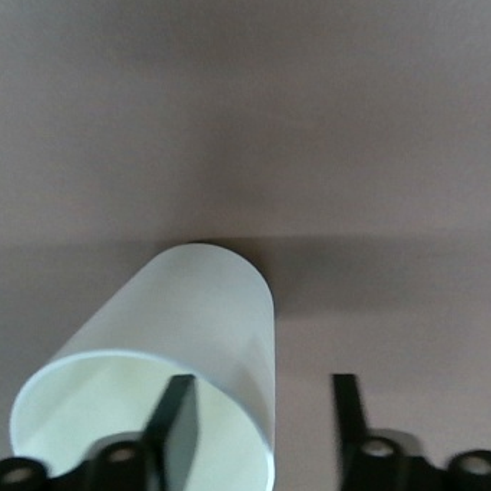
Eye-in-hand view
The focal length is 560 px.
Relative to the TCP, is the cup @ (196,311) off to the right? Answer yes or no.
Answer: no
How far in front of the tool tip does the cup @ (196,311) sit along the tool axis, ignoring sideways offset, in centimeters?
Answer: 0.6 cm
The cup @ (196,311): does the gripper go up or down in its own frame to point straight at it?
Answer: up
